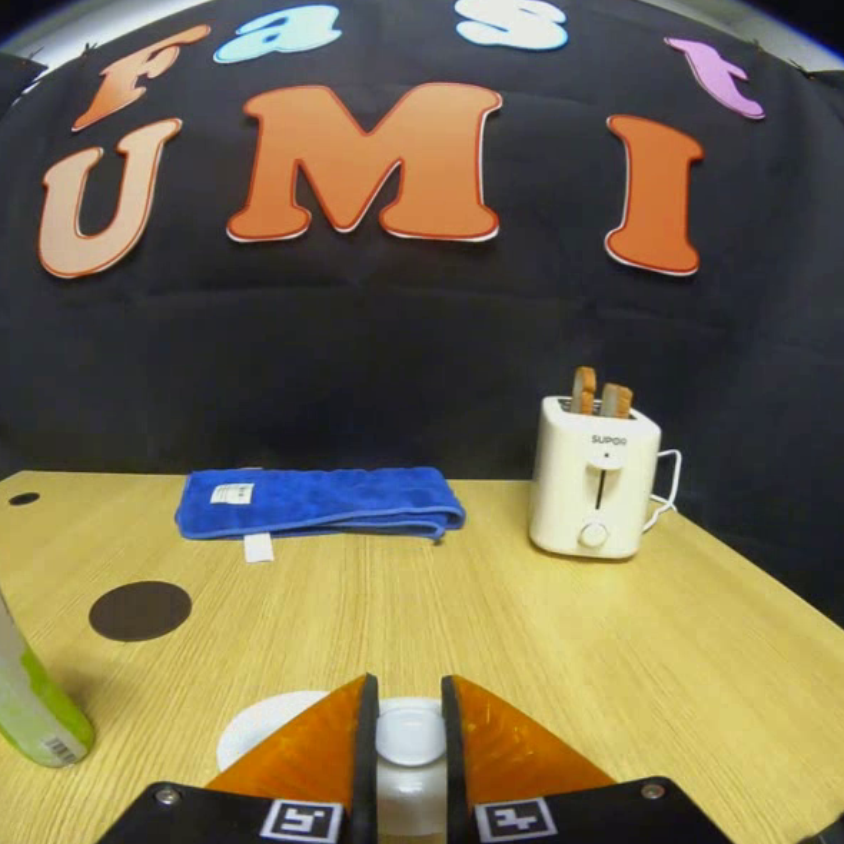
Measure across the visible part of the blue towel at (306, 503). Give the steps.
Real size ≈ 34.3 cm
Edge pixels: (180, 503), (458, 503)
Apparent size = 458 - 180 = 278 px
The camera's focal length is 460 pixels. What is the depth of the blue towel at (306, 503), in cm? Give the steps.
Depth = focal length * real size / apparent size = 460 * 34.3 / 278 = 56.8 cm
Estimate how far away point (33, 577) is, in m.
0.338
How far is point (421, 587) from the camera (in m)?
0.404
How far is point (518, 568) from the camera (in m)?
0.440
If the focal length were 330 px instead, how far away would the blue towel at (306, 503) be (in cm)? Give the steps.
Depth = focal length * real size / apparent size = 330 * 34.3 / 278 = 40.7 cm
